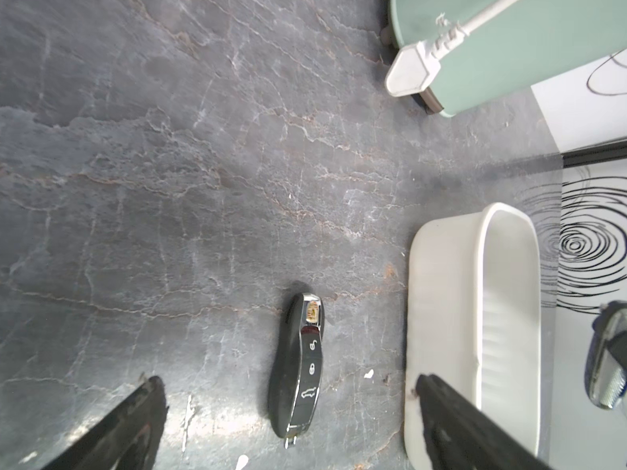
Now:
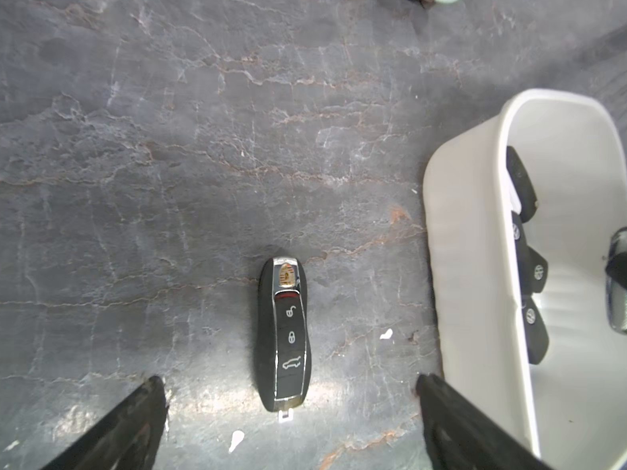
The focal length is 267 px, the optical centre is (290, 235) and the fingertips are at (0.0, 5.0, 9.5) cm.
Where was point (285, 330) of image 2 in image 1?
[308, 362]
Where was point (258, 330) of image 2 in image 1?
[277, 358]
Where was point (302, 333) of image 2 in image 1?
[320, 366]
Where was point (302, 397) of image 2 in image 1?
[307, 426]
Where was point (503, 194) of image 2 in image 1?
[479, 274]
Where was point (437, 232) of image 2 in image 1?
[418, 292]
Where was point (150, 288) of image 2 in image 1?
[196, 304]
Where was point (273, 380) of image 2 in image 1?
[290, 407]
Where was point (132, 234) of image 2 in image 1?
[190, 250]
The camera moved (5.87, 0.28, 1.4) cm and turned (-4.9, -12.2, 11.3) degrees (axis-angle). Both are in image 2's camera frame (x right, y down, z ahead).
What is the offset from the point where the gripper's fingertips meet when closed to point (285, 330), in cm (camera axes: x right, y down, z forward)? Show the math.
In image 1: (308, 362)
Lens distortion: small
Without the rotation = (308, 362) rotated by (4.9, 12.2, -11.3) degrees = (388, 329)
Parallax in x = 388 - 285 = 103 px
Pixels from centre = 388 - 290 = 98 px
Depth = (focal length * move right - pixels from centre * move ahead) / parallax = (267 * 5.87 - 98 * 1.4) / 103 = (1567.29 - 137.2) / 103 = 1430.09 / 103 = 13.9 cm
Right of the camera ≈ -0.3 cm
Down from the camera ≈ 4.6 cm
Offset = (right, down, depth) - fingertips = (-0.3, 4.6, 13.9) - (0.0, 5.0, 9.5) = (-0.3, -0.4, 4.4) cm
Between the fingers? no
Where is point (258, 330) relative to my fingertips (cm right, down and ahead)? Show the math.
In image 1: (277, 358)
Lens distortion: small
Without the rotation = (277, 358) rotated by (4.9, 12.2, -11.3) degrees = (355, 328)
Parallax in x = 355 - 258 = 97 px
Pixels from centre = 355 - 290 = 65 px
Depth = (focal length * move right - pixels from centre * move ahead) / parallax = (267 * 5.87 - 65 * 1.4) / 97 = (1567.29 - 91) / 97 = 1476.29 / 97 = 15.2 cm
Right of the camera ≈ -1.8 cm
Down from the camera ≈ 5.1 cm
Offset = (right, down, depth) - fingertips = (-1.8, 5.1, 15.2) - (0.0, 5.0, 9.5) = (-1.8, 0.1, 5.7) cm
Between the fingers? no
